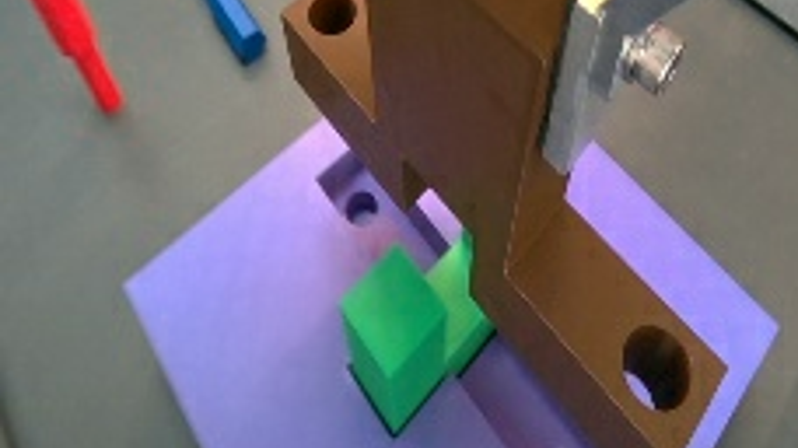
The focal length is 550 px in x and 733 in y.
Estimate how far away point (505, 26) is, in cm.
13.0
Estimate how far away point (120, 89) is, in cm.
39.5
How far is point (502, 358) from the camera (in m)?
0.28
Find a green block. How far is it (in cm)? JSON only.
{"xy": [393, 320], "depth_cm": 20.6}
